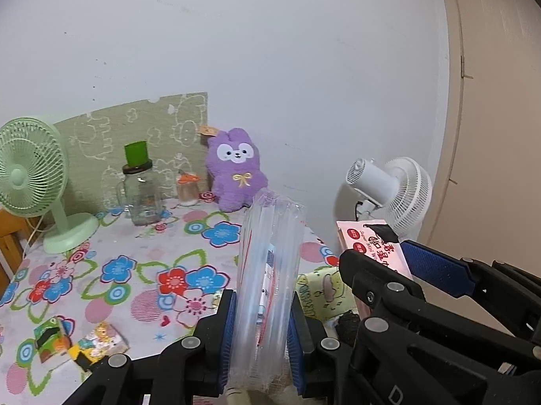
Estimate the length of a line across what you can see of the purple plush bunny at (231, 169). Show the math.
Physical size ≈ 12.5 cm
Endpoints: (210, 176), (259, 161)
Size in pixels = √((259 − 210)² + (176 − 161)²) = 51 px
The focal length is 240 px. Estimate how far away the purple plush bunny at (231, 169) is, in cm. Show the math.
Depth = focal length × physical size / size in pixels = 240 × 12.5 / 51 = 58.8 cm
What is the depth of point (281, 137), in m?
0.66
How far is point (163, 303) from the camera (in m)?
0.33
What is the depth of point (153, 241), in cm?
46.4
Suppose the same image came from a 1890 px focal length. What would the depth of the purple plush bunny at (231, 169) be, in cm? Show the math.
Depth = focal length × physical size / size in pixels = 1890 × 12.5 / 51 = 463.2 cm
